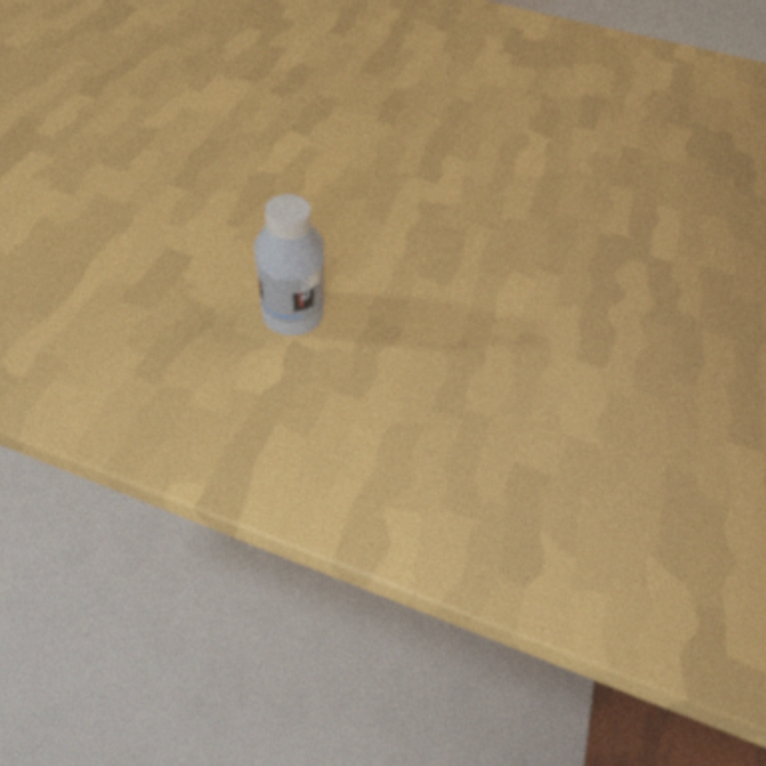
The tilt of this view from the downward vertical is 35 deg.
